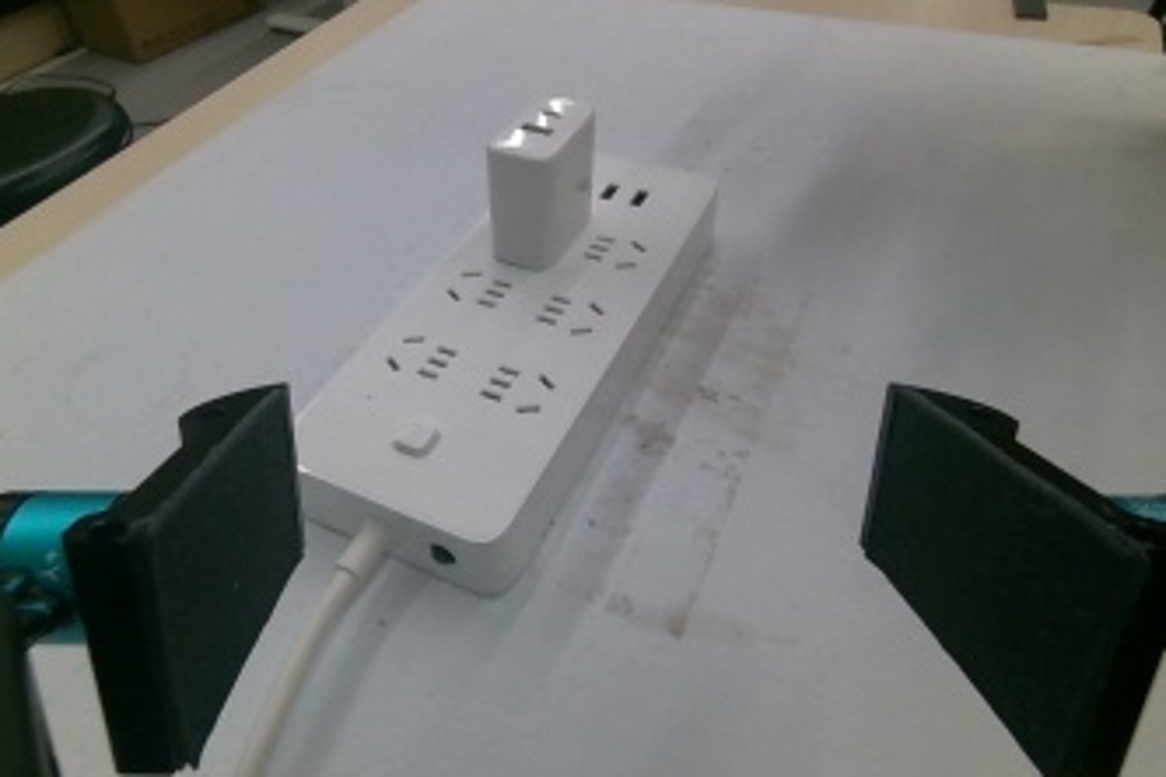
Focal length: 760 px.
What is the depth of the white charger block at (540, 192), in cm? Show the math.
Real size ≈ 6.1 cm
Edge pixels: (540, 103), (540, 267)
Size in the image = 267 − 103 = 164 px
Distance = focal length × real size / size in the image = 760 × 6.1 / 164 = 28.3 cm
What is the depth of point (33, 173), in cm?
97.1
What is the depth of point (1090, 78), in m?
0.441
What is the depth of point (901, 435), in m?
0.098
